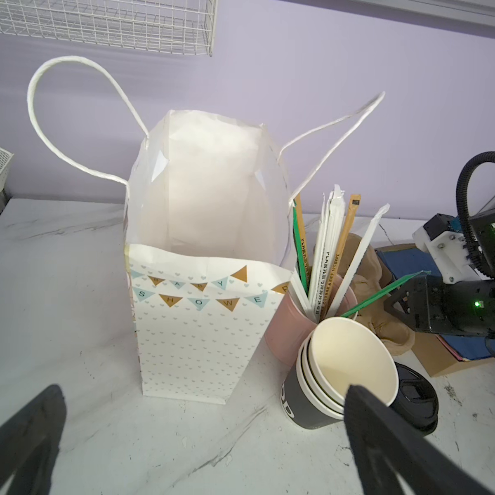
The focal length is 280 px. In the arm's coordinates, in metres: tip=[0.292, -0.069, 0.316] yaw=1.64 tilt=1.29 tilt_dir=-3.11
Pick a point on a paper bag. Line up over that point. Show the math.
Paper bag: pixel (197, 334)
Spot straight below the gripper: below the image
Gap right in the image ≈ 0.005 m
Gap up in the image ≈ 0.093 m
Image right, in the arm's axes = (cos(yaw), sin(yaw)) = (cos(1.64), sin(1.64)) = (-0.069, 0.998)
Image up, in the arm's axes = (-sin(yaw), cos(yaw)) = (-0.998, -0.069)
Move = gap right × image right + gap up × image up = 0.005 × (-0.069, 0.998) + 0.093 × (-0.998, -0.069) = (-0.093, -0.001) m
Goal = tip + move = (0.292, -0.069) + (-0.093, -0.001) = (0.199, -0.070) m
Distance to move = √((-0.093)² + (-0.001)²) = 0.093 m
Already lined up (within 0.02 m)? 0.093 ≥ 0.02, so no
